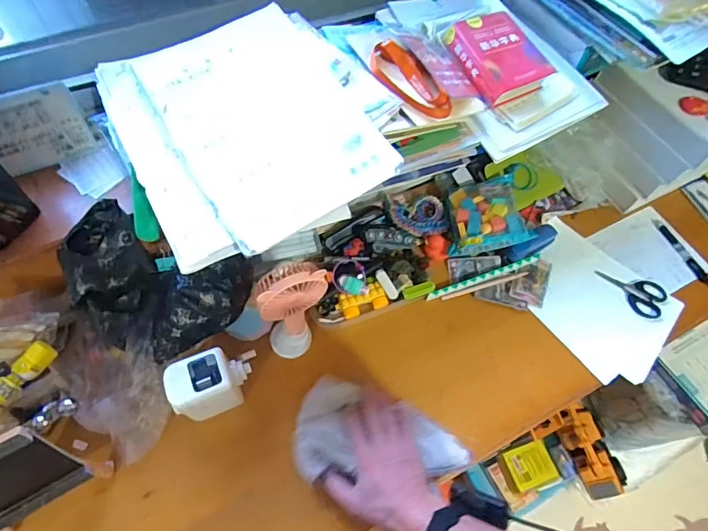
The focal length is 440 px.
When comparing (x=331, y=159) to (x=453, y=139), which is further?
(x=453, y=139)

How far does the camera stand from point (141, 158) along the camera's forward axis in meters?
0.524

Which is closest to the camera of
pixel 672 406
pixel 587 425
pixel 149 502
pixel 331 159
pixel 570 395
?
pixel 331 159

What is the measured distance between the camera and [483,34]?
0.649 meters

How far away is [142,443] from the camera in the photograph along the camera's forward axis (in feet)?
1.997

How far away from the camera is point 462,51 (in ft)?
2.113

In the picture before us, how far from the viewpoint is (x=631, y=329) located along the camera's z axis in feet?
2.422

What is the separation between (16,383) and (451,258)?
2.083 feet

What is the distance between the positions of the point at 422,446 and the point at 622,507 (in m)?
1.014

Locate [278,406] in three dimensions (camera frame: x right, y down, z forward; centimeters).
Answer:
(-10.8, 20.2, 63.7)

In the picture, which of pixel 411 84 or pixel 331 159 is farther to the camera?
pixel 411 84

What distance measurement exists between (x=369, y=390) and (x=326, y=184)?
1.067ft

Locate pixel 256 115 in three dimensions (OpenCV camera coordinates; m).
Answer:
(-0.120, -0.185, 0.545)

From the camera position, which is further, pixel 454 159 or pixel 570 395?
pixel 570 395

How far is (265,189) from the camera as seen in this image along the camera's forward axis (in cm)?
50.7

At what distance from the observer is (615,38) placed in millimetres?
634

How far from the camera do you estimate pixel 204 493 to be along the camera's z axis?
1.952 ft

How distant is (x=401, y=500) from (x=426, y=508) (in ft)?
0.096

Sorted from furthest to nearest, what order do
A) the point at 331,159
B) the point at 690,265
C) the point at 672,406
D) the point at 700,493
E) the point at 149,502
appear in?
the point at 700,493 > the point at 672,406 > the point at 690,265 > the point at 149,502 > the point at 331,159

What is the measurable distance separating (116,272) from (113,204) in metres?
0.082

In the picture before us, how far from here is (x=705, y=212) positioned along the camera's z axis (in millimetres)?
862

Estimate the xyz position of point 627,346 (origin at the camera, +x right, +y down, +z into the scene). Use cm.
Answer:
(44.6, 13.2, 72.4)

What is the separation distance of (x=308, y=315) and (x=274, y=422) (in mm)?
165
